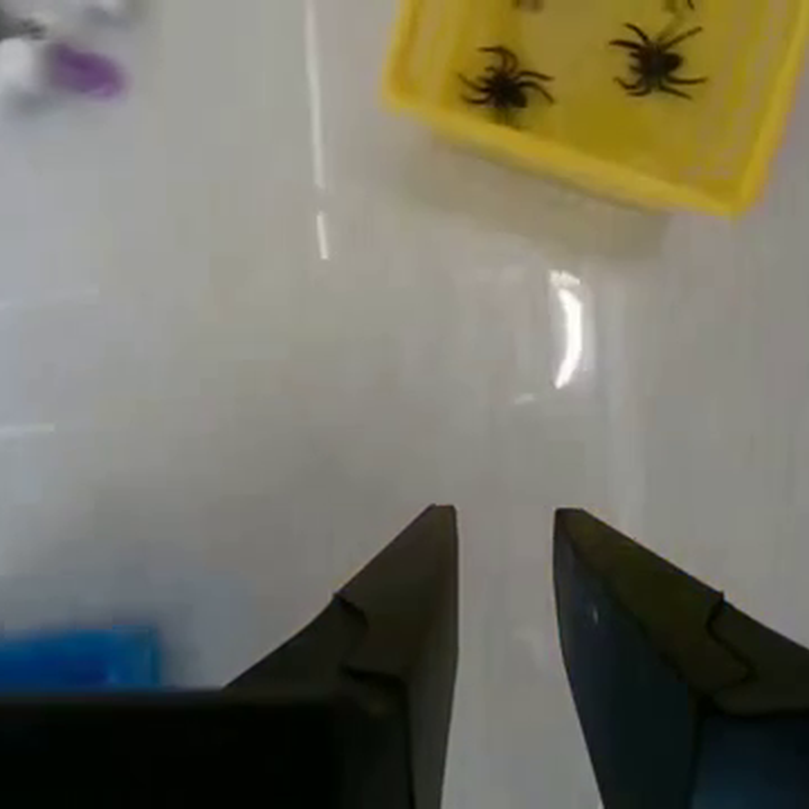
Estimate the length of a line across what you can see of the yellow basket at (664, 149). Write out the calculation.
True span ≈ 11.1 cm
Edge pixels: (396, 107), (787, 107)
Span in the image = 787 - 396 = 391 px
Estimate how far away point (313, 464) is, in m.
0.262
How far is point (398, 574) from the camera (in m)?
0.081
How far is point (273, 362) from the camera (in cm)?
26.1
